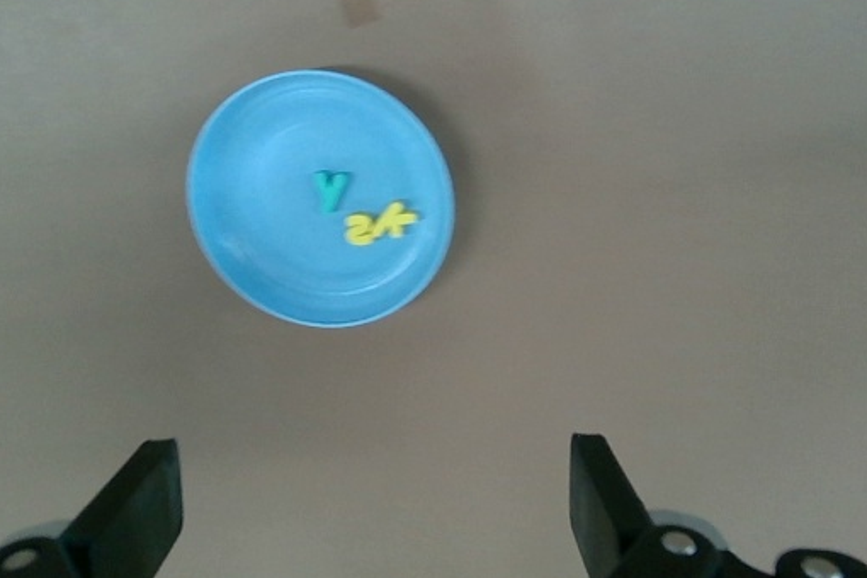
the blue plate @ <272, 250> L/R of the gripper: left
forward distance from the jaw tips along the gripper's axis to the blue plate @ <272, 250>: 35 centimeters
